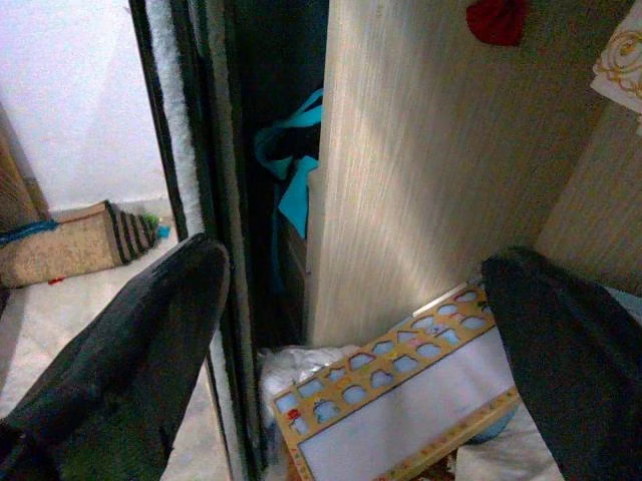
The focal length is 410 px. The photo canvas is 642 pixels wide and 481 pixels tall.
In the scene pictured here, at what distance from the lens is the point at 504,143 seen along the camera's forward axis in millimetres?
461

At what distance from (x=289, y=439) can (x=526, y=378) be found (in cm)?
41.2

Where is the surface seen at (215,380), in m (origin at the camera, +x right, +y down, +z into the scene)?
(-0.103, 0.139, 0.398)

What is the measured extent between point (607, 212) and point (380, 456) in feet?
1.400

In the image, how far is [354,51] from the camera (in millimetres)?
329

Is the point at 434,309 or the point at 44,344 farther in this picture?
the point at 44,344

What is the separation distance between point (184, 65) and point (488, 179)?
1.281 feet

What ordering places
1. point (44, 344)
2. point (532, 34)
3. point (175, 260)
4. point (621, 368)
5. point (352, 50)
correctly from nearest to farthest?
point (621, 368) < point (175, 260) < point (352, 50) < point (532, 34) < point (44, 344)

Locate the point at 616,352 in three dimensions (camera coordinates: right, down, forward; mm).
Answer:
(45, 17, 62)

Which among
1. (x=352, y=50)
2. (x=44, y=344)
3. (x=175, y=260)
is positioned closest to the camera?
(x=175, y=260)

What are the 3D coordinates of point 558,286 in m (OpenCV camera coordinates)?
(0.045, 0.009, 0.076)

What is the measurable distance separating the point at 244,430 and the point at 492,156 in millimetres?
443

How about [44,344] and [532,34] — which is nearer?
[532,34]

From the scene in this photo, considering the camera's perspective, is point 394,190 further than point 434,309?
No

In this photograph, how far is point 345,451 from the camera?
1.348 ft

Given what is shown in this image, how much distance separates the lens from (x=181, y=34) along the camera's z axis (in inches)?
7.70

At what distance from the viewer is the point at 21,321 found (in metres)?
0.969

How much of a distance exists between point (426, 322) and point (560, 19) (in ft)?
1.212

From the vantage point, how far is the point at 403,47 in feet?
1.125

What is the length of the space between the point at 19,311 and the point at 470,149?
3.556 ft

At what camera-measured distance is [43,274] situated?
1036 mm

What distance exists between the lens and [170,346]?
70mm

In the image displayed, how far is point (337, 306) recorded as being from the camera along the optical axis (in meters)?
0.517
